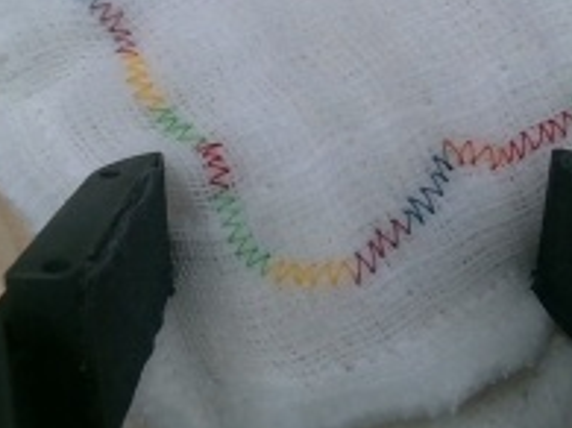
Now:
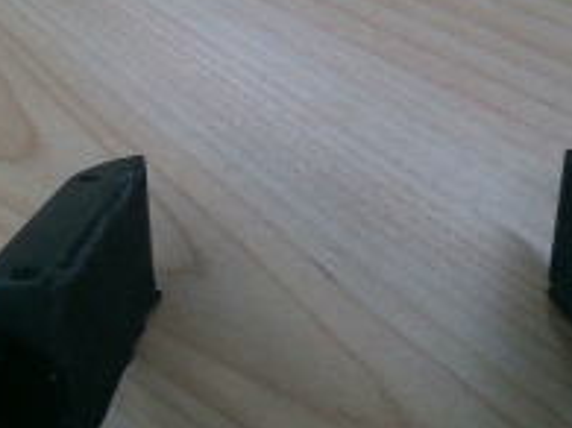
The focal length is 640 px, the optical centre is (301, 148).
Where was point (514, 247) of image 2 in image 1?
moved
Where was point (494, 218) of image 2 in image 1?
moved
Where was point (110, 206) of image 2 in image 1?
on the gripper
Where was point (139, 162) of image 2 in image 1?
on the gripper
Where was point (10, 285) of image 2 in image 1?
on the gripper
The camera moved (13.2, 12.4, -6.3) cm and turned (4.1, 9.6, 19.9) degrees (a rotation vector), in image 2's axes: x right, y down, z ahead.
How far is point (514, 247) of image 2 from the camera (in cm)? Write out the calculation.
Same point in image 1: it moved, so can't triangulate
Depth by eye ≈ 11.7 cm
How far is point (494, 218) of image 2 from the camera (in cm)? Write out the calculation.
Same point in image 1: it moved, so can't triangulate
Depth by eye ≈ 12.0 cm
